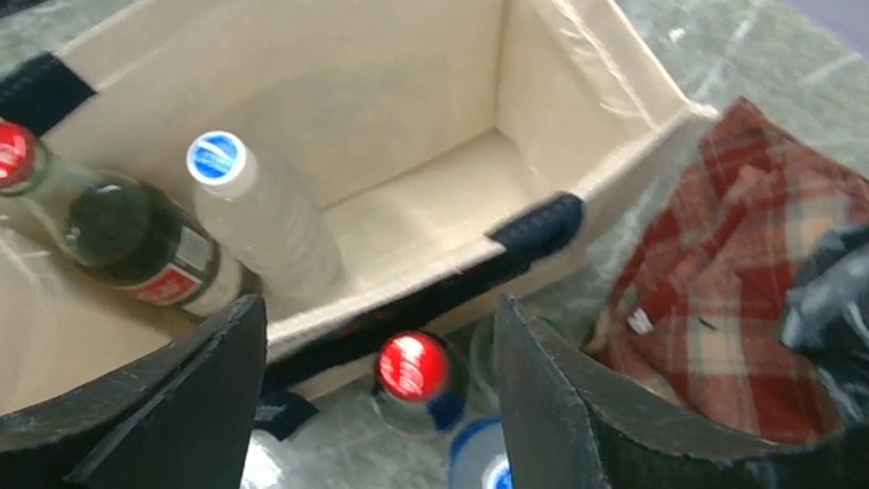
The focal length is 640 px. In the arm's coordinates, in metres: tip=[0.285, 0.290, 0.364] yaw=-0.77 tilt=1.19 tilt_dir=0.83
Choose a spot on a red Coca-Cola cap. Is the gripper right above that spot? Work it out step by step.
Red Coca-Cola cap: at (413, 357)
Where the gripper would land: (408, 363)
Offset right in the picture ≈ 0.002 m
Offset up in the picture ≈ 0.002 m
Picture right, in the arm's axes = (cos(yaw), sin(yaw)) = (cos(-0.77), sin(-0.77)) = (0.718, -0.696)
Picture up, in the arm's axes = (-sin(yaw), cos(yaw)) = (0.696, 0.718)
Move = offset right × picture right + offset up × picture up = 0.002 × (0.718, -0.696) + 0.002 × (0.696, 0.718) = (0.003, 0.000) m
Target = tip + move = (0.285, 0.290) + (0.003, 0.000) = (0.288, 0.290) m
Distance to move = √(0.003² + 0.000²) = 0.003 m
Lined up (within 0.02 m)? 0.003 < 0.02, so yes
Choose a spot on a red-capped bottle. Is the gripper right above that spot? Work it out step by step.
Red-capped bottle: at (108, 220)
Where the gripper would land: (408, 363)
Offset right in the picture ≈ -0.147 m
Offset up in the picture ≈ 0.072 m
Picture right, in the arm's axes = (cos(yaw), sin(yaw)) = (cos(-0.77), sin(-0.77)) = (0.718, -0.696)
Picture up, in the arm's axes = (-sin(yaw), cos(yaw)) = (0.696, 0.718)
Move = offset right × picture right + offset up × picture up = -0.147 × (0.718, -0.696) + 0.072 × (0.696, 0.718) = (-0.055, 0.154) m
Target = tip + move = (0.285, 0.290) + (-0.055, 0.154) = (0.230, 0.444) m
Distance to move = √((-0.055)² + 0.154²) = 0.164 m
Lined up (within 0.02 m)? 0.164 ≥ 0.02, so no
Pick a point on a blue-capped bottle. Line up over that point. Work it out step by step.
Blue-capped bottle: at (252, 204)
Where the gripper would land: (408, 363)
Offset right in the picture ≈ -0.089 m
Offset up in the picture ≈ 0.092 m
Picture right, in the arm's axes = (cos(yaw), sin(yaw)) = (cos(-0.77), sin(-0.77)) = (0.718, -0.696)
Picture up, in the arm's axes = (-sin(yaw), cos(yaw)) = (0.696, 0.718)
Move = offset right × picture right + offset up × picture up = -0.089 × (0.718, -0.696) + 0.092 × (0.696, 0.718) = (0.000, 0.128) m
Target = tip + move = (0.285, 0.290) + (0.000, 0.128) = (0.285, 0.418) m
Distance to move = √(0.000² + 0.128²) = 0.128 m
Lined up before moving (within 0.02 m)? 0.128 ≥ 0.02, so no
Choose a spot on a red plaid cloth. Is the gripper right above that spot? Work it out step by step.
Red plaid cloth: at (689, 323)
Where the gripper would land: (408, 363)
Offset right in the picture ≈ 0.184 m
Offset up in the picture ≈ 0.049 m
Picture right, in the arm's axes = (cos(yaw), sin(yaw)) = (cos(-0.77), sin(-0.77)) = (0.718, -0.696)
Picture up, in the arm's axes = (-sin(yaw), cos(yaw)) = (0.696, 0.718)
Move = offset right × picture right + offset up × picture up = 0.184 × (0.718, -0.696) + 0.049 × (0.696, 0.718) = (0.166, -0.093) m
Target = tip + move = (0.285, 0.290) + (0.166, -0.093) = (0.451, 0.197) m
Distance to move = √(0.166² + (-0.093)²) = 0.190 m
Lined up (within 0.02 m)? 0.190 ≥ 0.02, so no
